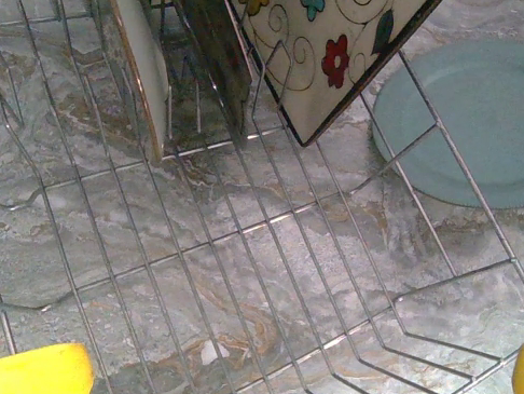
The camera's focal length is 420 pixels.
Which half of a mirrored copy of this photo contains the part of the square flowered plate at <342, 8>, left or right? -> left
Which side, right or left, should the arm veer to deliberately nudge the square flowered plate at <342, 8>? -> right
